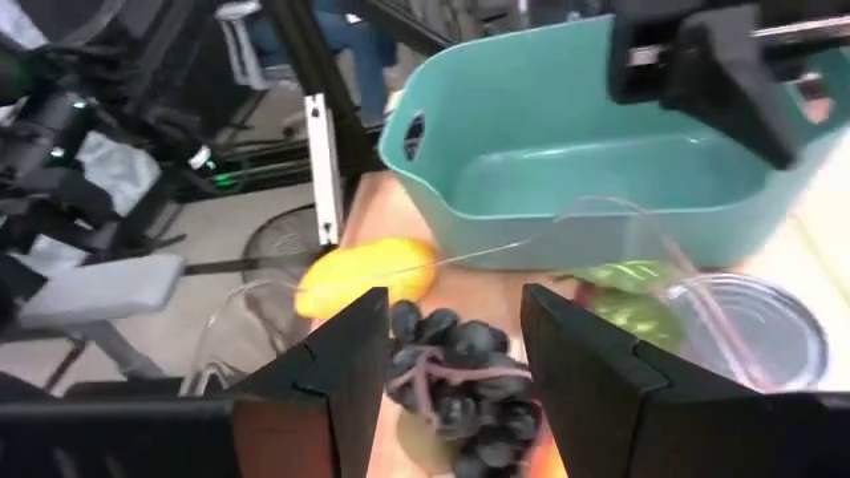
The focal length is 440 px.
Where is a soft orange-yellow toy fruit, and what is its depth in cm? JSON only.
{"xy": [391, 263], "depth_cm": 33.7}
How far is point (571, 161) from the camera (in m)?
0.411
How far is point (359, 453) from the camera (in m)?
0.076
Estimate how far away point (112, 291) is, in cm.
52.2
